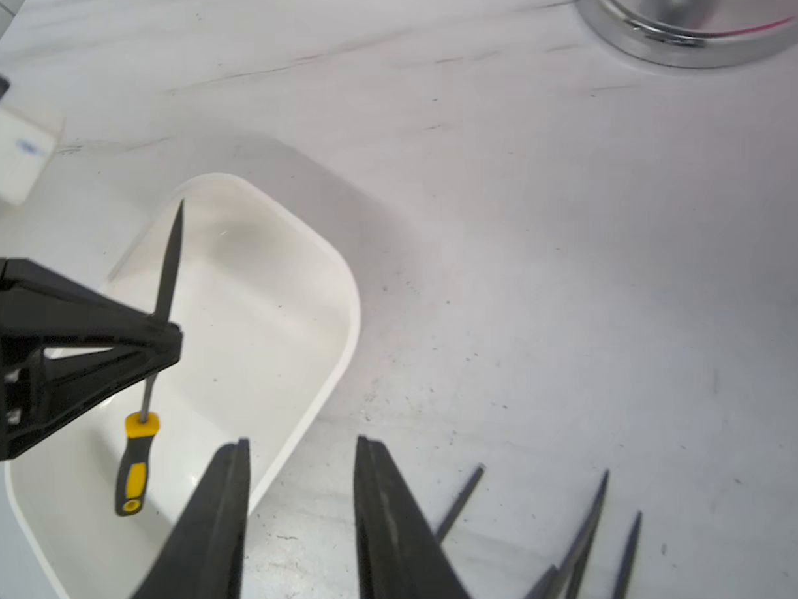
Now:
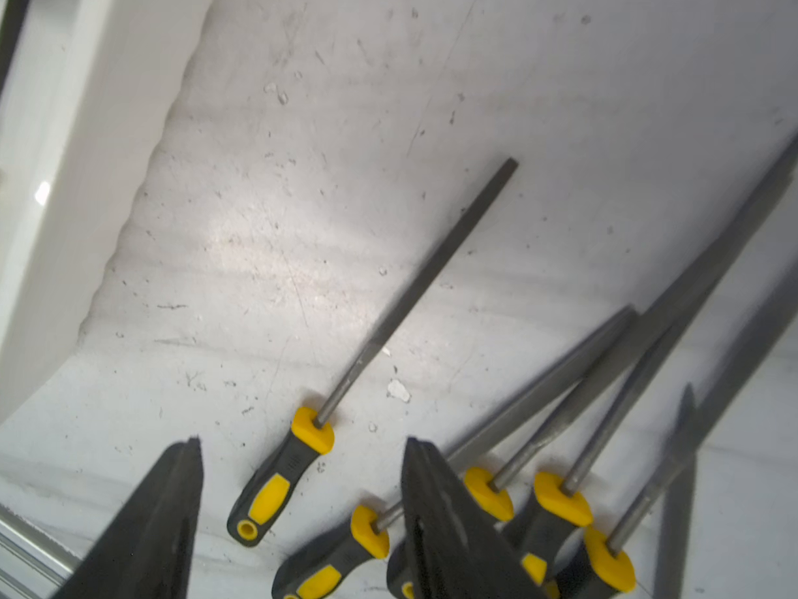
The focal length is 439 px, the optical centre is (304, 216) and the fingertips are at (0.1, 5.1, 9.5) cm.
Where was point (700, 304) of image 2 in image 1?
[583, 567]
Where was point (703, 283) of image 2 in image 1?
[582, 553]
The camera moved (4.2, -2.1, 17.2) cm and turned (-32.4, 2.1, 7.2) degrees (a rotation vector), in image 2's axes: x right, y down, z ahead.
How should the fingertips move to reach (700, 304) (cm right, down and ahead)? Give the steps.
Same point in image 1: (583, 567)
Lens distortion: small
With the camera's turn undone = (583, 567) rotated by (32.4, -2.1, -7.2) degrees = (527, 235)
Parallax in x = 527 - 700 = -173 px
Pixels from centre = 527 - 304 = 223 px
Depth = (focal length * move right - pixels from centre * move ahead) / parallax = (439 * 4.2 - 223 * 17.2) / (-173) = (1843.8 - 3835.6) / (-173) = -1991.8 / (-173) = 11.5 cm
Right of the camera = (x - centre x) * depth / focal length = (700 - 304) * 11.5 / 439 = 10.4 cm
Down from the camera = (y - centre y) * depth / focal length = (304 - 216) * 11.5 / 439 = 2.3 cm
From the fingertips = (right, down, depth) - fingertips = (10.4, 2.3, 11.5) - (0.1, 5.1, 9.5) = (10.3, -2.8, 2.0) cm
Between the fingers? no
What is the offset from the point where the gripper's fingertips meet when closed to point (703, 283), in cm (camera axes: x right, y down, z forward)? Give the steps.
Same point in image 1: (582, 553)
Lens distortion: small
With the camera's turn undone = (582, 553) rotated by (32.4, -2.1, -7.2) degrees = (529, 226)
Parallax in x = 529 - 703 = -174 px
Pixels from centre = 529 - 304 = 225 px
Depth = (focal length * move right - pixels from centre * move ahead) / parallax = (439 * 4.2 - 225 * 17.2) / (-174) = (1843.8 - 3870) / (-174) = -2026.2 / (-174) = 11.6 cm
Right of the camera = (x - centre x) * depth / focal length = (703 - 304) * 11.6 / 439 = 10.5 cm
Down from the camera = (y - centre y) * depth / focal length = (283 - 216) * 11.6 / 439 = 1.8 cm
From the fingertips = (right, down, depth) - fingertips = (10.5, 1.8, 11.6) - (0.1, 5.1, 9.5) = (10.4, -3.3, 2.1) cm
Between the fingers? no
